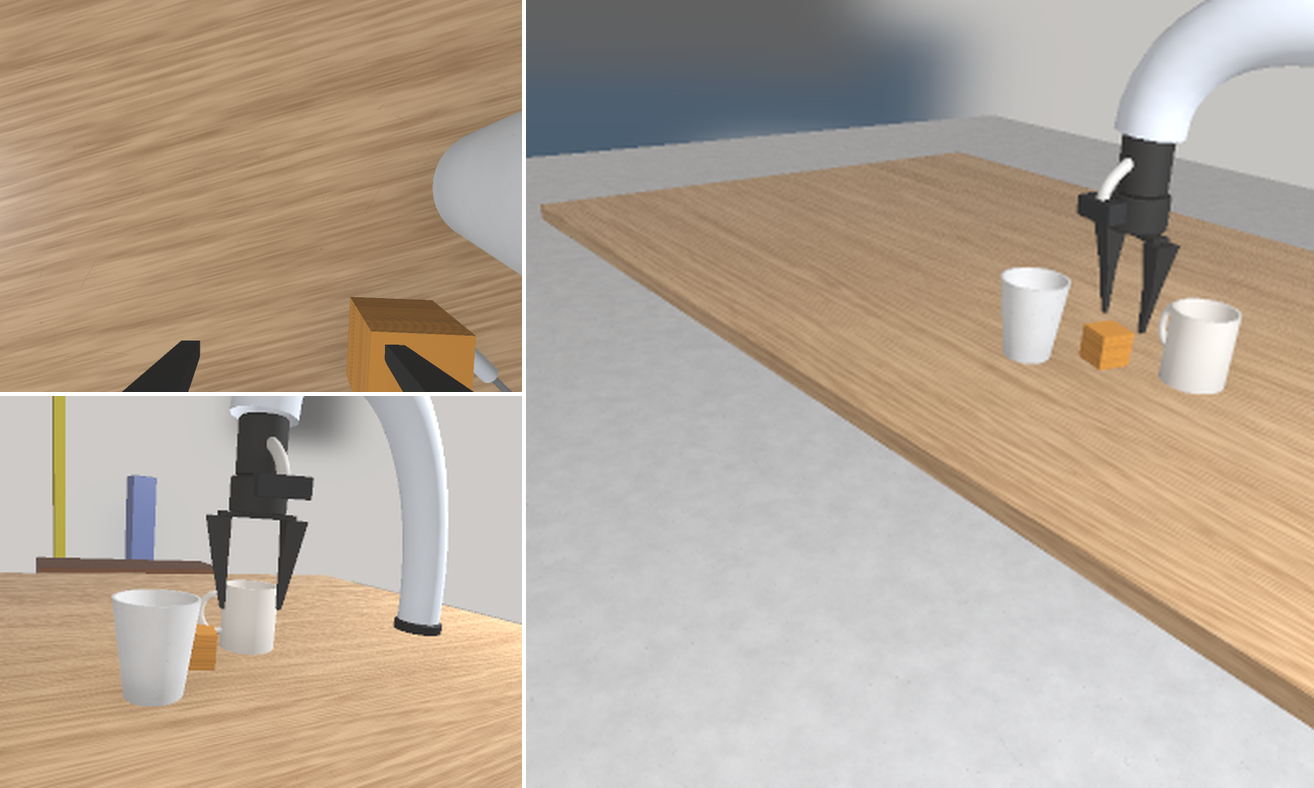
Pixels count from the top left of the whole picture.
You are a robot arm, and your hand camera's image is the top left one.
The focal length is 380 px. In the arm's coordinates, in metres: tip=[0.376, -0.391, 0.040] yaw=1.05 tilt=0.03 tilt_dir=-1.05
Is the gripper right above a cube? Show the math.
Cube: at (410, 331)
Where the gripper would land: (284, 280)
Error right in the picture ≈ 0.056 m
Error up in the picture ≈ -0.008 m
Picture right, in the arm's axes = (cos(yaw), sin(yaw)) = (cos(1.05), sin(1.05)) = (0.498, 0.867)
Picture up, in the arm's axes = (-sin(yaw), cos(yaw)) = (-0.867, 0.498)
Move = error right · picture right + error up · picture up = 0.056 · (0.498, 0.867) + (-0.008) · (-0.867, 0.498) = (0.035, 0.045) m
New position = tip + move = (0.376, -0.391) + (0.035, 0.045) = (0.411, -0.346) m
Distance to move = √(0.035² + 0.045²) = 0.057 m
Lined up (within 0.02 m)? 0.057 ≥ 0.02, so no
